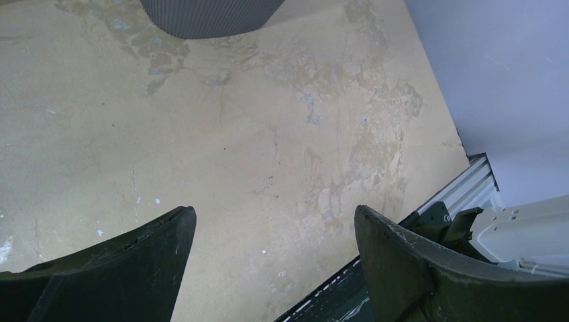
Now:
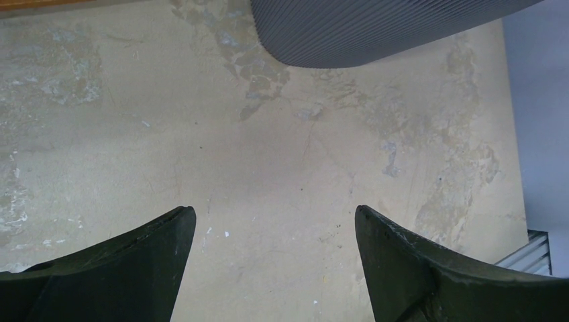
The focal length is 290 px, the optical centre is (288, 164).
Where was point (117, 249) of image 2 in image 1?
on the gripper
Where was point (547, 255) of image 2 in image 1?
[490, 174]
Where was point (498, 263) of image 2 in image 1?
[444, 189]
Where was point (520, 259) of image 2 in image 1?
[465, 181]
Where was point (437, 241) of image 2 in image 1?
[378, 178]
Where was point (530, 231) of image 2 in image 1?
[470, 156]
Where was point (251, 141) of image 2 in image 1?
[163, 112]
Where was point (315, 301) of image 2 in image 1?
[263, 251]
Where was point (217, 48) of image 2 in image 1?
[109, 33]
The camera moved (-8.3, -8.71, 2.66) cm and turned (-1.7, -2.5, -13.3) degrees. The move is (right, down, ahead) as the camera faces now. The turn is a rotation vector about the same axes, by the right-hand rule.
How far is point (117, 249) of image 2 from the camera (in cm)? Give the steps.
Match in image 1: it moves with the camera, so can't triangulate
Depth ≈ 8.6 cm
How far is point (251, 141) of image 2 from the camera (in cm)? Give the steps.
Match in image 1: (163, 112)
Lens distortion: small
Corrected for the turn = (163, 112) rotated by (1.7, 2.5, 13.3) degrees = (193, 78)
Parallax in y = 78 − 141 = -63 px
Pixels from centre = 78 − 164 = -86 px
Depth = (focal length × move down − pixels from centre × move ahead) ÷ parallax = (290 × (-8.71) − (-86) × 2.66) ÷ (-63) = (-2525.9 − (-228.76)) ÷ (-63) = -2297.14 ÷ (-63) = 36.5 cm
